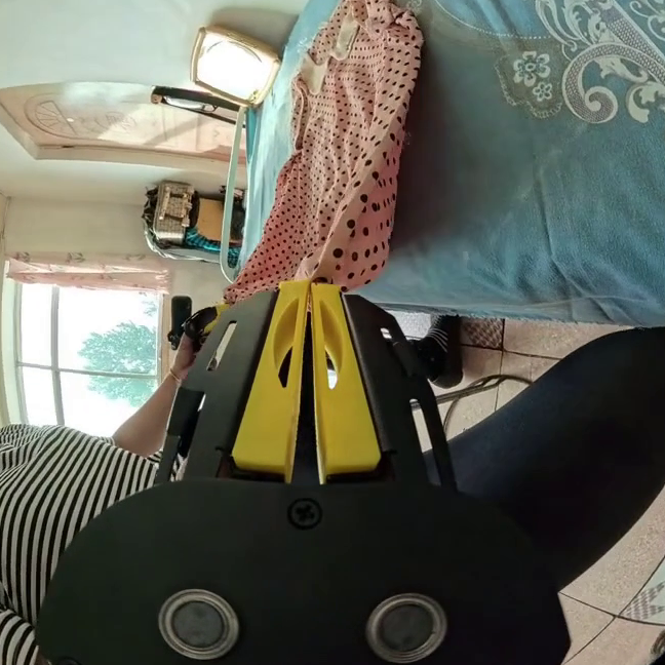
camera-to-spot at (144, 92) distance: 1.22 m
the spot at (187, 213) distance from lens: 2.71 m
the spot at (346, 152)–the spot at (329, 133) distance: 0.12 m
